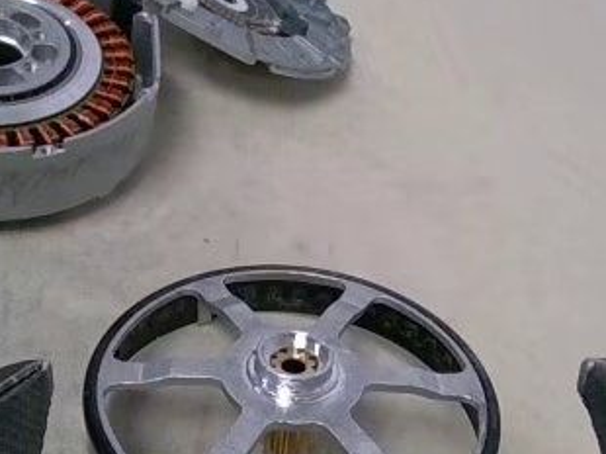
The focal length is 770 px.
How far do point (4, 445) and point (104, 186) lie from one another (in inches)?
4.90

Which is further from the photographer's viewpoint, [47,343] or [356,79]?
[356,79]

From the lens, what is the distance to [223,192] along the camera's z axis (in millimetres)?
213

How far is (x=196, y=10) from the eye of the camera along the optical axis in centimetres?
23.6

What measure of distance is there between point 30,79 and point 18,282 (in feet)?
0.174

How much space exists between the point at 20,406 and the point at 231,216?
4.89 inches

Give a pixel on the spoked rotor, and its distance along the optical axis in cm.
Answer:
[292,425], 14.8 cm

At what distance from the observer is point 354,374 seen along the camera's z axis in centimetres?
15.7

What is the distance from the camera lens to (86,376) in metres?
0.148

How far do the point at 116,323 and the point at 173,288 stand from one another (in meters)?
0.017

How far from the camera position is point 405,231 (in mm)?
224

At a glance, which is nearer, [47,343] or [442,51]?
[47,343]

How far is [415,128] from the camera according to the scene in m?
0.260

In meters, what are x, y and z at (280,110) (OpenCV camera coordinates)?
(-0.007, -0.036, 0.246)

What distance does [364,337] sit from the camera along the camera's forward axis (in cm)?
18.7

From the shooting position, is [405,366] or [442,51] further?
[442,51]

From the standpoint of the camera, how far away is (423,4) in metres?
0.315

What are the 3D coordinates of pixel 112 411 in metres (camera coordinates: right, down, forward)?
(-0.040, 0.038, 0.156)
